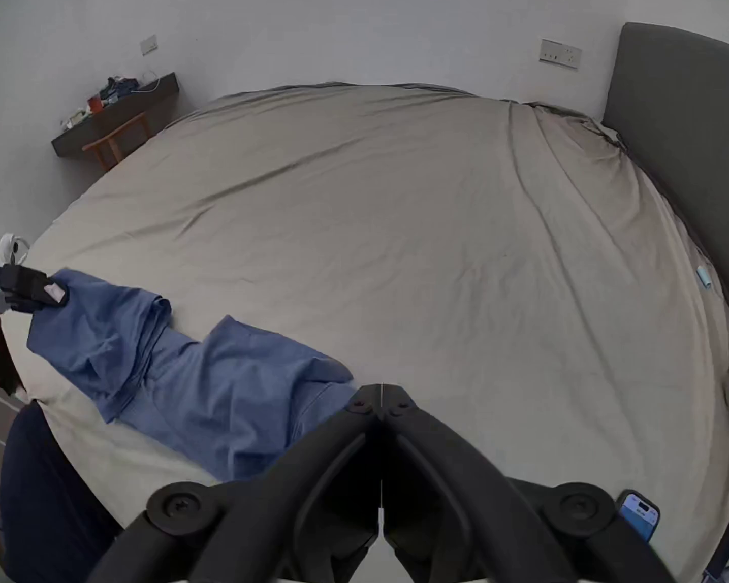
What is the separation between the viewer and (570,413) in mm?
246

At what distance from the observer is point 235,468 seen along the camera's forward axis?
19.3 cm

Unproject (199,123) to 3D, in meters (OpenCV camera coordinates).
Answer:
(-0.708, -0.687, 0.956)

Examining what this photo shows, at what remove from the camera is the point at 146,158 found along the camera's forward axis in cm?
80.1

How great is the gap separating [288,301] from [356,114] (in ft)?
2.341

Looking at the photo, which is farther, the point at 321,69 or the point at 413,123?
the point at 321,69

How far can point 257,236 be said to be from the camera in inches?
17.87

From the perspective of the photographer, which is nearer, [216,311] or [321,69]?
[216,311]

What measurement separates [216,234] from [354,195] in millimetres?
261

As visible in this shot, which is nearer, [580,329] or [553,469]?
[553,469]

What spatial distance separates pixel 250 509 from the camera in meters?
0.050

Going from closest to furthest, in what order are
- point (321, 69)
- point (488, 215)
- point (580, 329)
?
point (580, 329)
point (488, 215)
point (321, 69)

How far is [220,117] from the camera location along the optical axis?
0.966 m

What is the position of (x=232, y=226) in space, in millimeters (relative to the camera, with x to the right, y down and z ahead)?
(-238, -114, 479)

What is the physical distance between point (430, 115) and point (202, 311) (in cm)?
82.9

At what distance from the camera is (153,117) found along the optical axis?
1.203 m

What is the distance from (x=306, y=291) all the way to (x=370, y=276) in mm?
88

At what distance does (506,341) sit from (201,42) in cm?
185.9

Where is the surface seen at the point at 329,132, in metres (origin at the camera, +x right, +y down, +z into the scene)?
(-0.101, -0.435, 0.712)

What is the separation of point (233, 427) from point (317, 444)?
18.5 centimetres

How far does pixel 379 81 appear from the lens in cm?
104.9

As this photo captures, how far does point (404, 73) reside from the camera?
993 millimetres

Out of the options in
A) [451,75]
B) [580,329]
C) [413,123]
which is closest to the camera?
[580,329]
